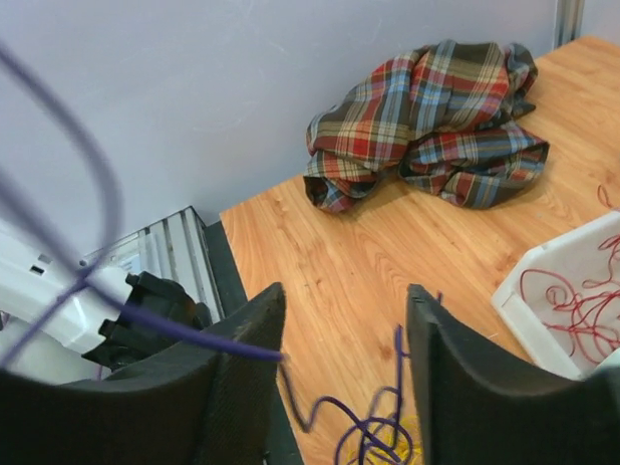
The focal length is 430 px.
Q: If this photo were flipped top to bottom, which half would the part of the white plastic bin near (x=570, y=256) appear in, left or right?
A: Right.
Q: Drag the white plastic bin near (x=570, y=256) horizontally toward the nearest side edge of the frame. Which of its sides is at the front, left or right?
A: Right.
